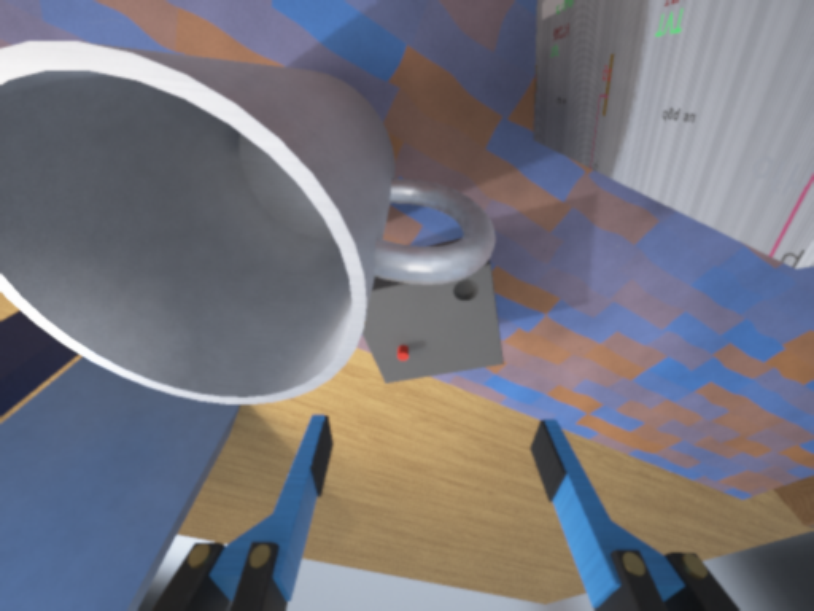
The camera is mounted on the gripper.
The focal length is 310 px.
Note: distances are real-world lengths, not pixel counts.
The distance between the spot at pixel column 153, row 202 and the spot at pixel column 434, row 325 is 12.4 cm.
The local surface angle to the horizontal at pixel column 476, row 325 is 0 degrees.
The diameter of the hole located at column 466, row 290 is 1.3 cm.
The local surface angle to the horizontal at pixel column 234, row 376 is 90 degrees.
